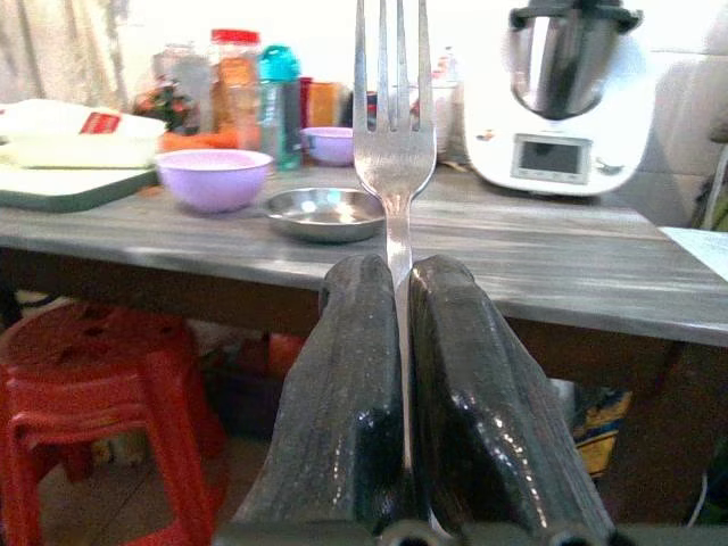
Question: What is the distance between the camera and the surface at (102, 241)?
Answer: 47.8 cm

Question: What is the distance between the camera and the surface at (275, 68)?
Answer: 78.2 cm

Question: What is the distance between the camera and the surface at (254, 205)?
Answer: 61.6 cm

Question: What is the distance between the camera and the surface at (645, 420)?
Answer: 45.6 cm

